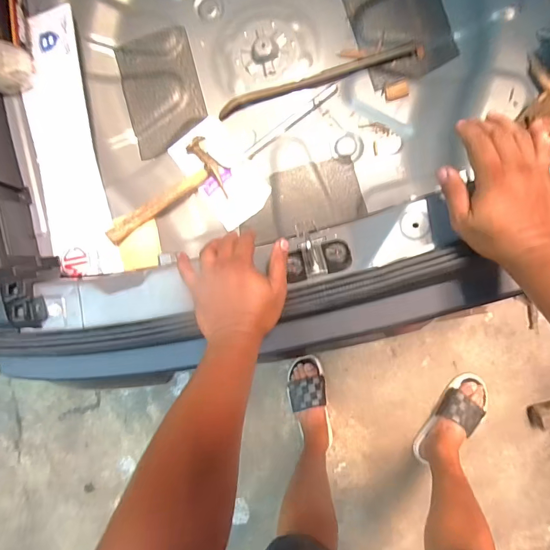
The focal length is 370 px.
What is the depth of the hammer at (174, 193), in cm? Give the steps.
Opposite edges: (204, 137), (108, 239)
Real span across the line of sight ≈ 25.4 cm
Span in pixels = √((204 - 108)² + (239 - 137)²) = 140 px
Distance = focal length · real span / span in pixels = 370 · 25.4 / 140 = 67.1 cm
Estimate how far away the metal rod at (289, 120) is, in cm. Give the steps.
Opposite edges: (246, 156), (338, 84)
Real span across the line of sight ≈ 22.0 cm
Span in pixels = √((338 - 246)² + (156 - 84)²) = 117 px
Distance = focal length · real span / span in pixels = 370 · 22.0 / 117 = 69.6 cm
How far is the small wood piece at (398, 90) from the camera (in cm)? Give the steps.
Opposite edges: (383, 95), (409, 86)
Real span across the line of sight ≈ 4.7 cm
Span in pixels = √((409 - 383)² + (95 - 86)²) = 28 px
Distance = focal length · real span / span in pixels = 370 · 4.7 / 28 = 62.1 cm
